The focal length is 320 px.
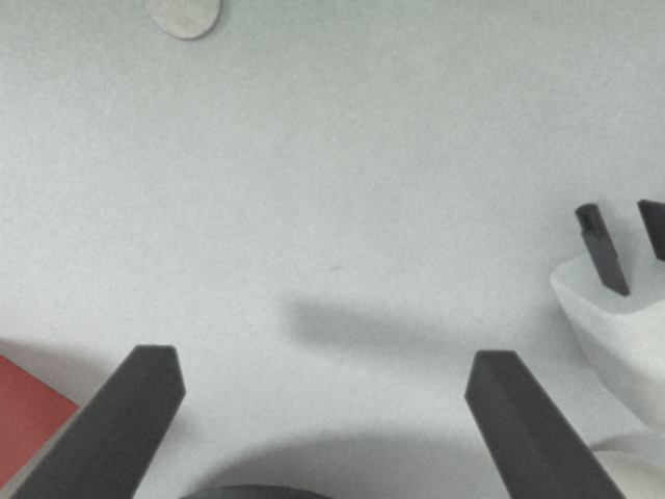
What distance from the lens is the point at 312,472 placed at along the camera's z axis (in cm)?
12.5

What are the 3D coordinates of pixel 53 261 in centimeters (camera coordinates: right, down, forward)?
(-8.5, 0.4, 9.7)

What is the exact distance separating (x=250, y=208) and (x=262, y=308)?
0.106 feet

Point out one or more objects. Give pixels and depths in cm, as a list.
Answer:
- plug (619, 310): 7.0 cm

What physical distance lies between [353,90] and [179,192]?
5.5 centimetres

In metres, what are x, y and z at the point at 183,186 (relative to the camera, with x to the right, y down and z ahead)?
(-0.042, -0.018, 0.088)

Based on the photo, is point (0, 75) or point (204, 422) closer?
point (0, 75)

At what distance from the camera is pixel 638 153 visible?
0.082 meters

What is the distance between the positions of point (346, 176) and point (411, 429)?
95 millimetres

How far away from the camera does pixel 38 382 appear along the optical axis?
0.111m

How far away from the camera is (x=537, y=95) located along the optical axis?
7.8 cm

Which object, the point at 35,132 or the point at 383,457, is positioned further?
the point at 383,457

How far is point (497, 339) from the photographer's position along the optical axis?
4.03 inches

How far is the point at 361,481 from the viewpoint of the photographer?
0.413ft

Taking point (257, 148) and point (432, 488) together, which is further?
point (432, 488)

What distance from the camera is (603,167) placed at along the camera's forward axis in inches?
3.30

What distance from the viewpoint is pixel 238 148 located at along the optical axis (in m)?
0.084
